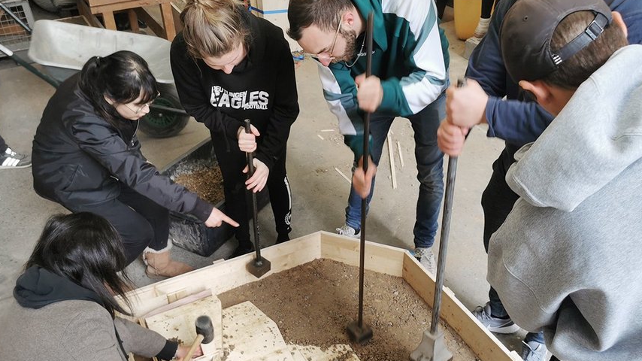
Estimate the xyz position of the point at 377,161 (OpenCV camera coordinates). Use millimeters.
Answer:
(258, -87, 2391)

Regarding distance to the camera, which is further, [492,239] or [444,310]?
[444,310]

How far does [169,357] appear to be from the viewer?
1.86 m

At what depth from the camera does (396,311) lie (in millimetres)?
2170

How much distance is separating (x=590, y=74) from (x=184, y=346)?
1676 millimetres

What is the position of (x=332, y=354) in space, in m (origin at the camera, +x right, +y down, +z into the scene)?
(0.04, 0.66, 2.00)

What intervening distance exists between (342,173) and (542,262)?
242cm

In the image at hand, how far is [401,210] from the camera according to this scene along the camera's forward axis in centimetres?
301

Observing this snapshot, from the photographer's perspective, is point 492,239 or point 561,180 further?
point 492,239

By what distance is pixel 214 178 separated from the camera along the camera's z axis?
9.68 ft

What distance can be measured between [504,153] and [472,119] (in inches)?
23.5

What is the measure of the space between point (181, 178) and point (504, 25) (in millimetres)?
2235

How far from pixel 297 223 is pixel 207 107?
0.97 meters

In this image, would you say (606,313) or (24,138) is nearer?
(606,313)

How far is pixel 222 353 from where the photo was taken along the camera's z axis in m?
1.97

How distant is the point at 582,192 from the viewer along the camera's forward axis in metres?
0.78

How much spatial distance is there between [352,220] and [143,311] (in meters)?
1.08

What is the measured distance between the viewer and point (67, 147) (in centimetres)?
202

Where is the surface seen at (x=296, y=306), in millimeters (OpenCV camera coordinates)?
(-102, 528, 2214)

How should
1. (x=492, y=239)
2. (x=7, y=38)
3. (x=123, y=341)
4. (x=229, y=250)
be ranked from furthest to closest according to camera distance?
1. (x=7, y=38)
2. (x=229, y=250)
3. (x=123, y=341)
4. (x=492, y=239)

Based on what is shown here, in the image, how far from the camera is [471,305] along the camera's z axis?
2.41 meters

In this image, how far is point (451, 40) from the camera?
504cm

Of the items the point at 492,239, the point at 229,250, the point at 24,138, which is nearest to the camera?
the point at 492,239
